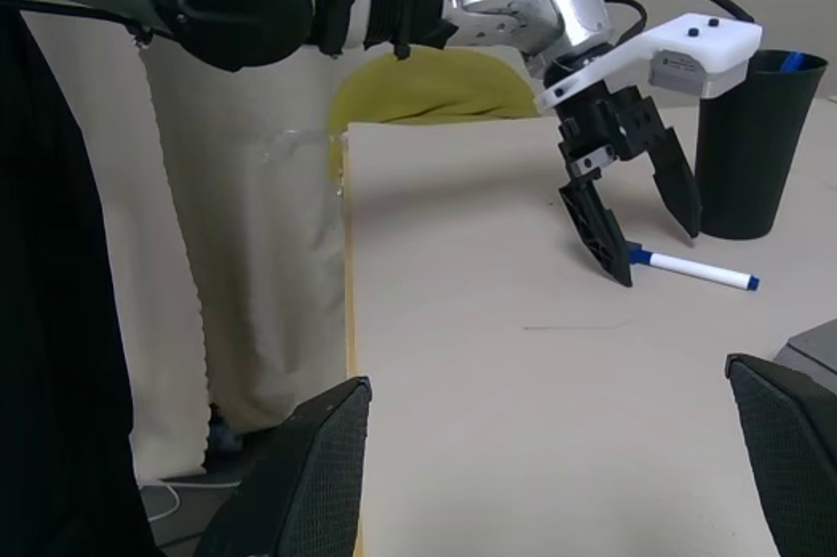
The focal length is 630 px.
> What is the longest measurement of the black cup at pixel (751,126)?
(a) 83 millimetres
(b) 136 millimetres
(b)
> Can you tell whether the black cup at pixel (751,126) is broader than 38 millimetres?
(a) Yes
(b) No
(a)
